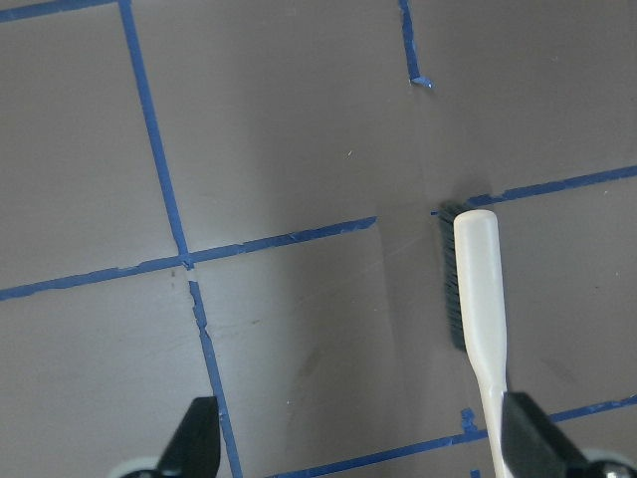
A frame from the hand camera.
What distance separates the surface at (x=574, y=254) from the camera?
46.0 cm
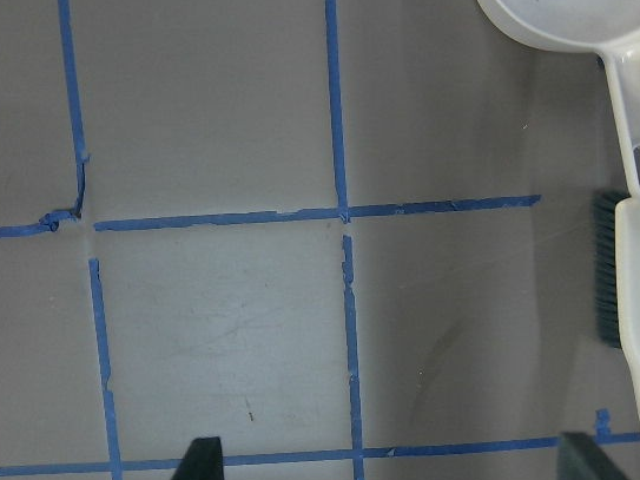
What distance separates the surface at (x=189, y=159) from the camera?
51.5 cm
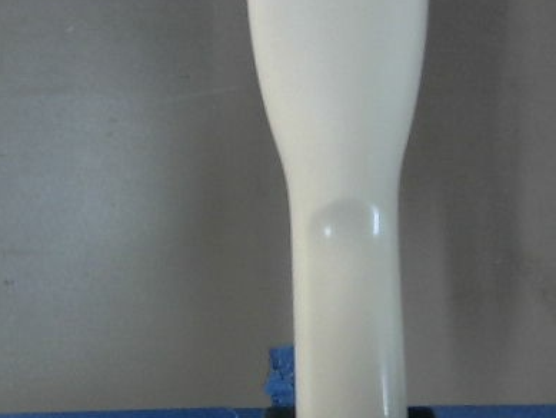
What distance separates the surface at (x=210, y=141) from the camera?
24.7 cm
